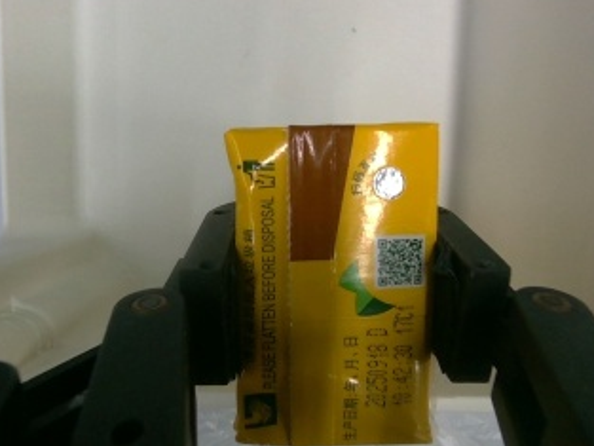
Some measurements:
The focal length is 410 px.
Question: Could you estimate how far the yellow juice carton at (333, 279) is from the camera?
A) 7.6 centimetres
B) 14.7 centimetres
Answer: A)

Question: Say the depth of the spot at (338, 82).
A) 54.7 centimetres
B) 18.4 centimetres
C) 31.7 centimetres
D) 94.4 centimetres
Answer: B)

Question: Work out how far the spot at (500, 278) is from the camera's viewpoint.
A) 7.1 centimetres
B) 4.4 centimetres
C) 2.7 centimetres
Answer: A)

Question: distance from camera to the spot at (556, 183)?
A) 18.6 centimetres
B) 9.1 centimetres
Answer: A)

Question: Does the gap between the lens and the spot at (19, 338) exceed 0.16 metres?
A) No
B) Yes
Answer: A)

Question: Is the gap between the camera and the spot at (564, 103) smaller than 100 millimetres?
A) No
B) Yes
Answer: A)

